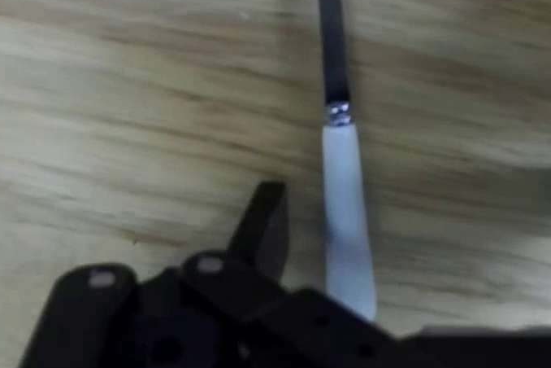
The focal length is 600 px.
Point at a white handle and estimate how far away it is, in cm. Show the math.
Position in the image: (349, 259)
Edges: (327, 225), (365, 221)
Apparent size = √((365 - 327)² + (225 - 221)²) = 38 px
True size ≈ 1.0 cm
Distance from the camera = focal length × true size / apparent size = 600 × 1.0 / 38 = 15.8 cm
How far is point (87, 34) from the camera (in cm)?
13.6
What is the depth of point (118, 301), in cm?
10.1
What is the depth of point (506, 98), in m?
0.15
